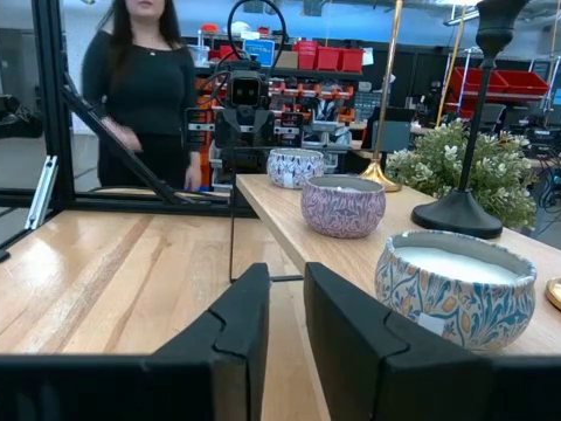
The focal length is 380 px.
(1) Not the length, the width: how wide is the small patterned candle cup near (344,200)?
Options: 1.2 inches | 2.4 inches
Solution: 2.4 inches
(2) The black candlestick near (455,214) is how far from the camera?
Options: 5.6 inches | 11.9 inches
Solution: 11.9 inches
(3) how far away is the small patterned candle cup near (344,200) from the camera in this shot
Options: 19.0 inches | 10.5 inches
Solution: 10.5 inches
